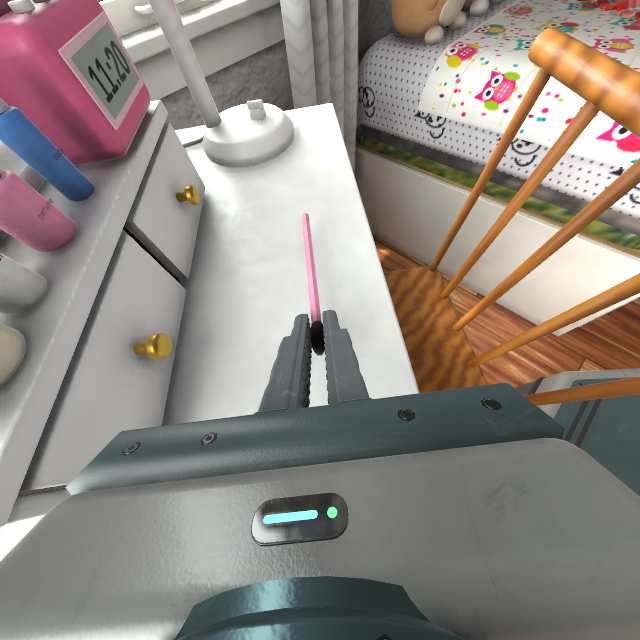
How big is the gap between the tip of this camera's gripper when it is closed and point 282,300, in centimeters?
8.1

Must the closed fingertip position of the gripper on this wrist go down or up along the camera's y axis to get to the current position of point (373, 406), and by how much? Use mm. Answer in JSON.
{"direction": "down", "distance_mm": 23}

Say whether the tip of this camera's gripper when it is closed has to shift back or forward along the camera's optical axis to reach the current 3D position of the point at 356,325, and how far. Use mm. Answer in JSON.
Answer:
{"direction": "forward", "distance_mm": 41}

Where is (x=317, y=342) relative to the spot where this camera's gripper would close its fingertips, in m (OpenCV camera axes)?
(0.000, 0.014, -0.017)

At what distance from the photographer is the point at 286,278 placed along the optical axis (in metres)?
0.287

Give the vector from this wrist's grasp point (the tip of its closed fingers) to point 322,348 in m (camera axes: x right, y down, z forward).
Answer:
(0.004, 0.019, -0.017)

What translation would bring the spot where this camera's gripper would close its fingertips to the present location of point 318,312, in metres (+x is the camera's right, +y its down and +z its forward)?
(0.001, -0.011, 0.001)

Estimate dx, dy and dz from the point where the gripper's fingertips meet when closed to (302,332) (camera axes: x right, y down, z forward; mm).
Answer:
(-10, 5, -43)

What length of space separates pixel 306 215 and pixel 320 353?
0.567ft

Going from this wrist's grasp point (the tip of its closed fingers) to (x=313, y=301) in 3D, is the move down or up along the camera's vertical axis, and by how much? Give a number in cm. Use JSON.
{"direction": "up", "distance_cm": 2.1}

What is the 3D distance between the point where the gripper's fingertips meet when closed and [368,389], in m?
0.077

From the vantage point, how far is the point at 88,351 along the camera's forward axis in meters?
0.162

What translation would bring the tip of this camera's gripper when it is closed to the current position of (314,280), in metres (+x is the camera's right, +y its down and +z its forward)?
(-0.003, -0.042, 0.020)

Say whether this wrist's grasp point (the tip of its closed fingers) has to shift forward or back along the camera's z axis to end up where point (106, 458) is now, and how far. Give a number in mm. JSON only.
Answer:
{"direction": "back", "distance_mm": 139}

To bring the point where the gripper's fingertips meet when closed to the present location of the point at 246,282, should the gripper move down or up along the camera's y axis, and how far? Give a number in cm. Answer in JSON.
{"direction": "up", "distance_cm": 5.0}

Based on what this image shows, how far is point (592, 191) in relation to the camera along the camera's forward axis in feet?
2.136

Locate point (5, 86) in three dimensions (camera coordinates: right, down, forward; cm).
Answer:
(-23.6, -17.5, 17.8)

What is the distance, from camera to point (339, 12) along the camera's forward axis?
65.7 centimetres
